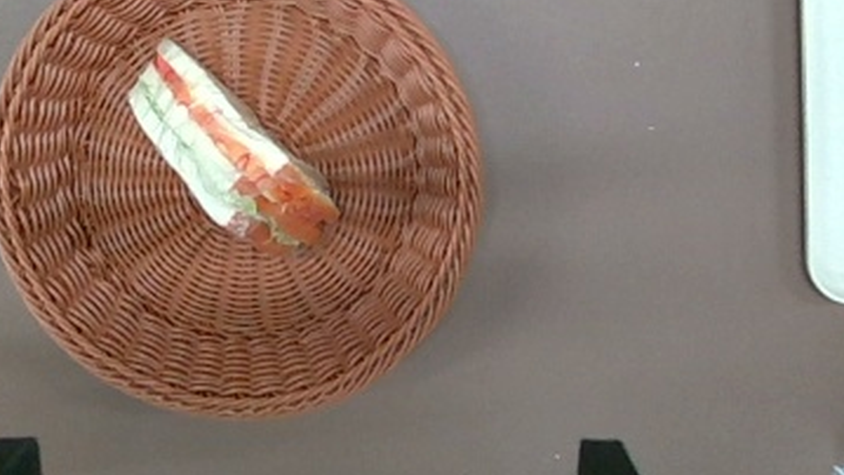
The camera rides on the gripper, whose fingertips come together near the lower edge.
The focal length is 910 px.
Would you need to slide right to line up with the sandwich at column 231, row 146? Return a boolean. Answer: False
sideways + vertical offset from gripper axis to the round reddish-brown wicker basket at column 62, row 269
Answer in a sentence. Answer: The gripper should go 18.7 centimeters to the left and 8.1 centimeters down.
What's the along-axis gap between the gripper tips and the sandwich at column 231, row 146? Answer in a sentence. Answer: The forward offset of the sandwich at column 231, row 146 from the gripper's fingertips along the approach axis is 32.8 centimeters.
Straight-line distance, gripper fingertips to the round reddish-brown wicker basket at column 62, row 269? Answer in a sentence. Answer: Distance from the claw tips to the round reddish-brown wicker basket at column 62, row 269 is estimated at 44.7 centimeters.
